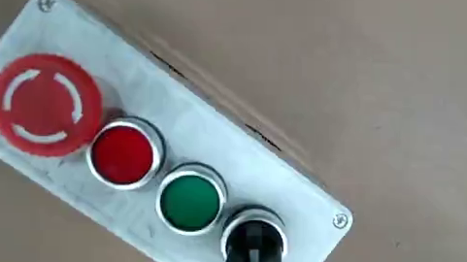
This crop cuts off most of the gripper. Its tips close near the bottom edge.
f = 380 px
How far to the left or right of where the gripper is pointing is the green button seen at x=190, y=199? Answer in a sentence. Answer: The lateral move that lines the hand up with the green button seen at x=190, y=199 is 2.8cm left.
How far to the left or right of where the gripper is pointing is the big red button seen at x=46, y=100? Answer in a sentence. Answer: The lateral move that lines the hand up with the big red button seen at x=46, y=100 is 7.7cm left.
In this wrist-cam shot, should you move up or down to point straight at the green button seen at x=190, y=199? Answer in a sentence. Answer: For pointing at the green button seen at x=190, y=199, the required shift in the wrist image is up.
